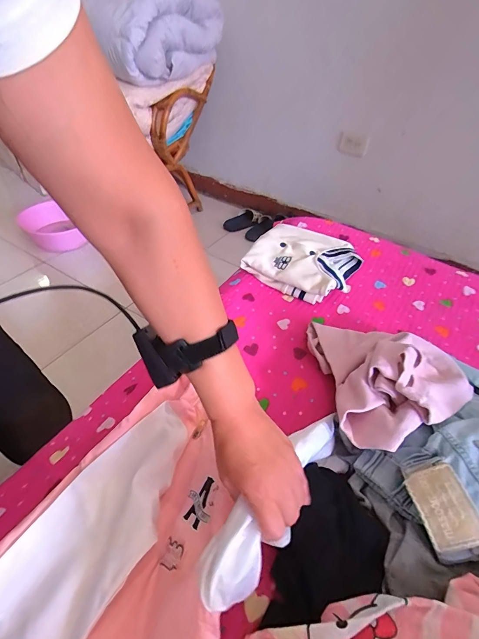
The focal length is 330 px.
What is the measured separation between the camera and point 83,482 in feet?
1.515

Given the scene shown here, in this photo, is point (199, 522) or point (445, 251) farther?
point (445, 251)

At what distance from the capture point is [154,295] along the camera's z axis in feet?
0.957

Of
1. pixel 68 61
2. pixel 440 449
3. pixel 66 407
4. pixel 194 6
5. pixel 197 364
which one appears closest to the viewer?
pixel 68 61

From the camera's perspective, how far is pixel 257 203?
206.4 centimetres

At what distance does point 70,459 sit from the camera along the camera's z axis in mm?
529

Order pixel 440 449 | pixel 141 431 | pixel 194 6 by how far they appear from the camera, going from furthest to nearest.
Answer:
pixel 194 6 → pixel 141 431 → pixel 440 449

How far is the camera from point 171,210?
0.895ft

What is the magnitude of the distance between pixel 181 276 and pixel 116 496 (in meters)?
0.349

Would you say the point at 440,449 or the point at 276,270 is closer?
the point at 440,449

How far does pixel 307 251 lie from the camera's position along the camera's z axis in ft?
2.858

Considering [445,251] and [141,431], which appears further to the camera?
[445,251]

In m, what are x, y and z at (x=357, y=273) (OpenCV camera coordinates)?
(0.328, -0.129, 0.915)

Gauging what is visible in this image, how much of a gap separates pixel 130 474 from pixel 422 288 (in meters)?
0.832

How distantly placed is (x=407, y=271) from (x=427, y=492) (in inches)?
25.85

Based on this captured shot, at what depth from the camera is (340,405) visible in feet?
1.643

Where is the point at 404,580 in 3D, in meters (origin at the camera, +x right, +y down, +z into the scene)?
(0.185, 0.293, 0.369)

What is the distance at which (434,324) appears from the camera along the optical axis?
2.647 feet

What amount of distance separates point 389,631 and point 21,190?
8.655 feet

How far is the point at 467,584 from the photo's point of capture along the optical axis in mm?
350

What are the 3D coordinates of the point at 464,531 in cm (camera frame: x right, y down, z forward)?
(25.4, 24.0, 37.2)

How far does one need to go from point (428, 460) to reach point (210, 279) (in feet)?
1.245

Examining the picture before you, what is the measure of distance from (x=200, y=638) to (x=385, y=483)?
29.9cm
